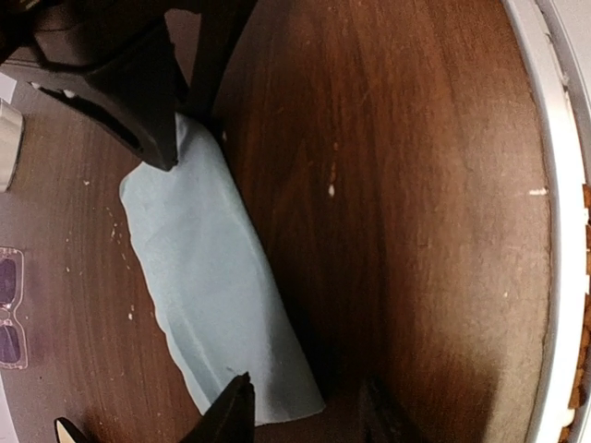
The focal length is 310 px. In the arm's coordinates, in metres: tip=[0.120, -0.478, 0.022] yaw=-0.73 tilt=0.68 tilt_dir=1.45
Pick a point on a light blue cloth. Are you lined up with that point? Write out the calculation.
Light blue cloth: at (220, 314)
Spot straight below the gripper: (317, 382)
Error right in the image ≈ -0.041 m
Error up in the image ≈ 0.022 m
Image right, in the arm's axes = (cos(yaw), sin(yaw)) = (cos(-0.73), sin(-0.73)) = (0.745, -0.667)
Image up, in the arm's axes = (-sin(yaw), cos(yaw)) = (0.667, 0.745)
Move = error right × image right + error up × image up = -0.041 × (0.745, -0.667) + 0.022 × (0.667, 0.745) = (-0.016, 0.044) m
Goal = tip + move = (0.120, -0.478) + (-0.016, 0.044) = (0.104, -0.434) m
Distance to move = √((-0.016)² + 0.044²) = 0.047 m
Lined up (within 0.02 m)? 0.047 ≥ 0.02, so no
